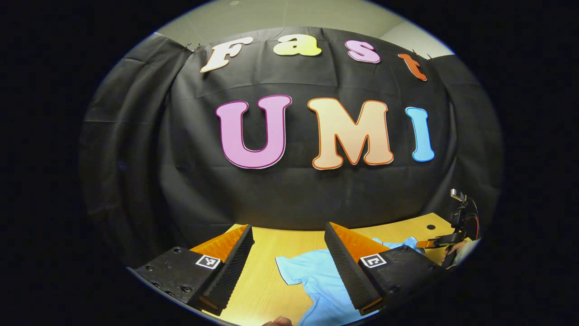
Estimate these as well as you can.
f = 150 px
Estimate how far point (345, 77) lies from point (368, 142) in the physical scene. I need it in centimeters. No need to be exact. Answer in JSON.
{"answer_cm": 34}
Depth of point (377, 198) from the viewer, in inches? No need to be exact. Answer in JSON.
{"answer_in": 19}
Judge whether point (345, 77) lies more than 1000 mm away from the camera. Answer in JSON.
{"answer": false}
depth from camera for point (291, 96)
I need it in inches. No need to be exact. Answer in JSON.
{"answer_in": 19}
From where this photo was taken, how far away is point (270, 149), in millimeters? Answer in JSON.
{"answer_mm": 508}
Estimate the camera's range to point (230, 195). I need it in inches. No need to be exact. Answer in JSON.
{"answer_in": 22}
